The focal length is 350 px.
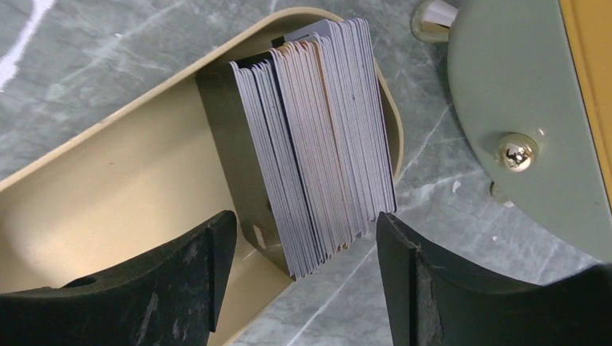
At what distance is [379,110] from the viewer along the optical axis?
0.146 meters

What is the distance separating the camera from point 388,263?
0.388 feet

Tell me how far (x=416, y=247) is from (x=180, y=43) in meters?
0.137

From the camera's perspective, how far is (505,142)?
0.196m

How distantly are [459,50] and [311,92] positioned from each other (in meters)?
0.104

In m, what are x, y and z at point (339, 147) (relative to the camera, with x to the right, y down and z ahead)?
(0.014, -0.010, 0.141)

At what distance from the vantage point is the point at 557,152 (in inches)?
7.15

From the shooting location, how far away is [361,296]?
23.9 cm

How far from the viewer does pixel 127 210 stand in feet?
0.530

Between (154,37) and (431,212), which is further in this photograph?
(431,212)

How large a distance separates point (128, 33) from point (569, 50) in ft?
0.617

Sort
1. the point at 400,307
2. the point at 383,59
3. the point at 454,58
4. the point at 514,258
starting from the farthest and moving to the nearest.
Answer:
the point at 514,258 → the point at 383,59 → the point at 454,58 → the point at 400,307

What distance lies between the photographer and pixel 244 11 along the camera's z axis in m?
0.173

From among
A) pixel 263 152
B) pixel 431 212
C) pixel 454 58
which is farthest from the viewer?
pixel 431 212

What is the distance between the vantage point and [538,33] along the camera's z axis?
0.477ft

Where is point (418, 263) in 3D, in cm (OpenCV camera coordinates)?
(2.8, 2.3, 8.5)

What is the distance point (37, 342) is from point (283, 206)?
0.298ft

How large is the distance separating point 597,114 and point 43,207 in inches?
9.63

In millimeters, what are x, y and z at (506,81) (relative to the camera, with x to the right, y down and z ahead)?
(104, -47, 175)

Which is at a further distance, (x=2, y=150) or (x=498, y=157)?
(x=498, y=157)

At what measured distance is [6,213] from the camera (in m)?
0.142

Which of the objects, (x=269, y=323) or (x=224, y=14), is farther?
(x=269, y=323)

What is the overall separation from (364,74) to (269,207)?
0.066 m
